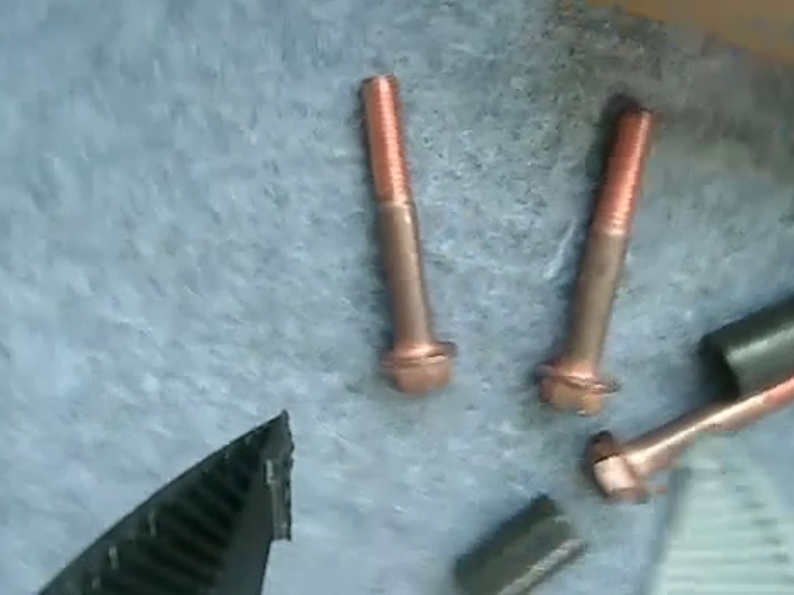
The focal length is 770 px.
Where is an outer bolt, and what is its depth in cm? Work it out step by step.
Position in the image: (399, 238)
Edges: (394, 79), (420, 393)
Size in the image = sqrt((420 - 394)^2 + (393 - 79)^2) = 315 px
Physical size: about 7.5 cm
Depth = focal length * physical size / size in the image = 770 * 7.5 / 315 = 18.3 cm
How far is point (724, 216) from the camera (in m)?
0.19
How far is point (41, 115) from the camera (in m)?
0.18
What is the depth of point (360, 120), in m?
0.18
